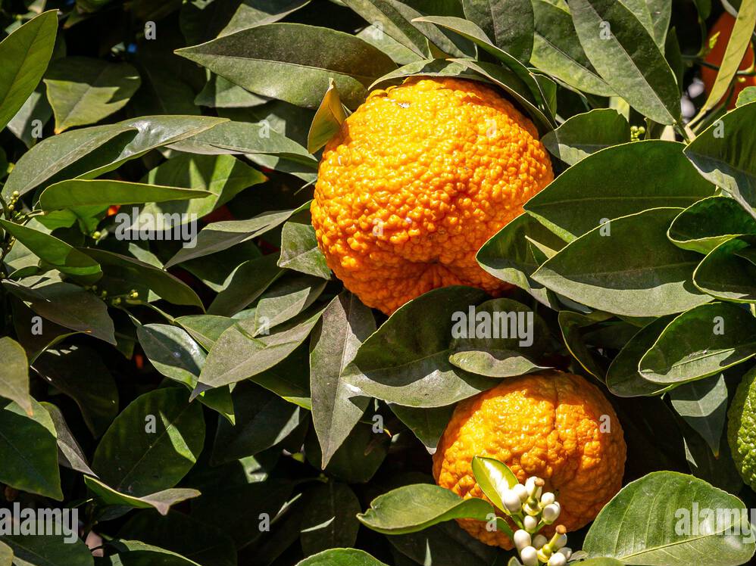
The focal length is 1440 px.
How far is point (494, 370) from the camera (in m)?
0.552
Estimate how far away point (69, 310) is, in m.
0.562
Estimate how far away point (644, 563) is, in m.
0.525
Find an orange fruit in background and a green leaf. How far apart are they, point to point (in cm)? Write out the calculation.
Orange fruit in background: pixel (423, 188), depth ~ 53.0 cm
Green leaf: pixel (292, 62), depth ~ 58.0 cm
Offset across the image ~ 7.9 cm
Depth offset = 58.0 - 53.0 = 5.0 cm
Total distance = sqrt(offset across the image**2 + depth offset**2) = sqrt(7.9**2 + 5.0**2) = 9.3 cm
